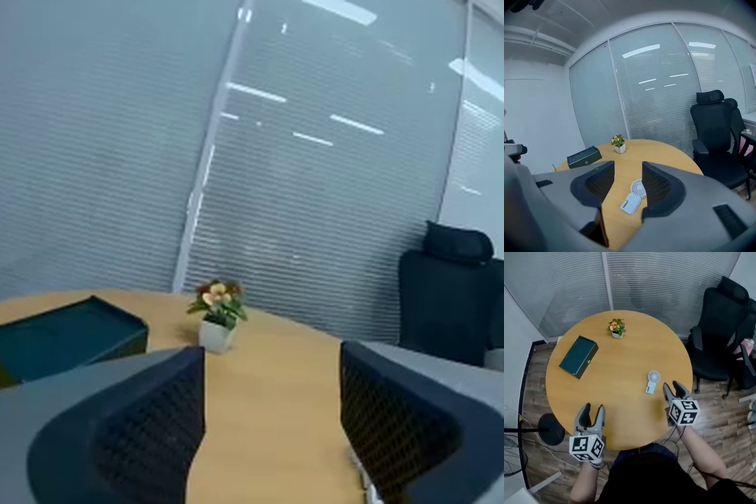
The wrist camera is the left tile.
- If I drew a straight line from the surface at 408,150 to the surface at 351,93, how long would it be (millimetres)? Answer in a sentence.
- The straight-line distance between the surface at 408,150 and the surface at 351,93 is 369 millimetres.
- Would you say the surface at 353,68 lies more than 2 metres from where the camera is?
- No
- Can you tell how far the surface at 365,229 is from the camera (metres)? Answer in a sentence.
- The distance from the camera to the surface at 365,229 is 1.209 metres.
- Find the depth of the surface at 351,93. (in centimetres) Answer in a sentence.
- Looking through the camera, the surface at 351,93 is about 105.9 centimetres away.
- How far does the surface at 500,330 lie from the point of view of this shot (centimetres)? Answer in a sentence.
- In this image, the depth of the surface at 500,330 is roughly 116.4 centimetres.
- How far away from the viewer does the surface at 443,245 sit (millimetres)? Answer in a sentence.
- The z-distance from the camera to the surface at 443,245 is 1139 millimetres.
